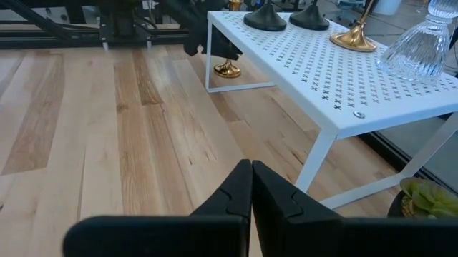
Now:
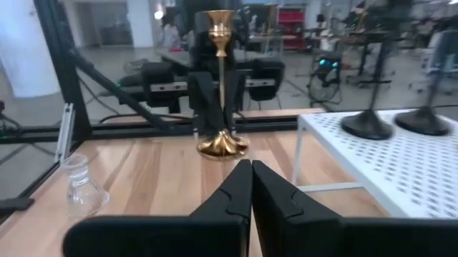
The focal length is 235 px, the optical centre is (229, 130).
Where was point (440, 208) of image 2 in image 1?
[302, 69]
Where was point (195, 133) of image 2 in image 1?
[104, 43]
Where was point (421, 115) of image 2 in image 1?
[309, 11]
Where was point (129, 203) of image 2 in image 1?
[31, 112]
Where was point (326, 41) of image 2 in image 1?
out of view
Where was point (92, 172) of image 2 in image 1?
out of view
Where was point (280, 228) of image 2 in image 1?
on the gripper
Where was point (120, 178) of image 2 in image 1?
[13, 90]
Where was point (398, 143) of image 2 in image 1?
[288, 34]
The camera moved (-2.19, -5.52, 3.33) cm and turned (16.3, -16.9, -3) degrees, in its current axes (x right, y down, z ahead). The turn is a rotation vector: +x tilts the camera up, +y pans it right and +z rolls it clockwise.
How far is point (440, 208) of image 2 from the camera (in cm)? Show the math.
Same point in image 1: (302, 69)
Lens distortion: small
With the camera's turn undone = (302, 69) rotated by (-16.3, 16.9, 3) degrees = (386, 140)
Disparity in y = 140 - 208 = -68 px
Pixels from centre = 140 - 130 = 10 px
Depth = (focal length * move down - pixels from centre * move ahead) / disparity = (235 * (-5.52) - 10 * 3.33) / (-68) = (-1297.2 - 33.3) / (-68) = -1330.5 / (-68) = 19.6 cm
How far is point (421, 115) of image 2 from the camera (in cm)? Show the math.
Same point in image 1: (309, 11)
Lens distortion: small
With the camera's turn undone = (309, 11) rotated by (-16.3, 16.9, 3) degrees = (390, 81)
Disparity in y = 81 - 115 = -34 px
Pixels from centre = 81 - 130 = -49 px
Depth = (focal length * move down - pixels from centre * move ahead) / disparity = (235 * (-5.52) - (-49) * 3.33) / (-34) = (-1297.2 - (-163.17)) / (-34) = -1134.03 / (-34) = 33.4 cm
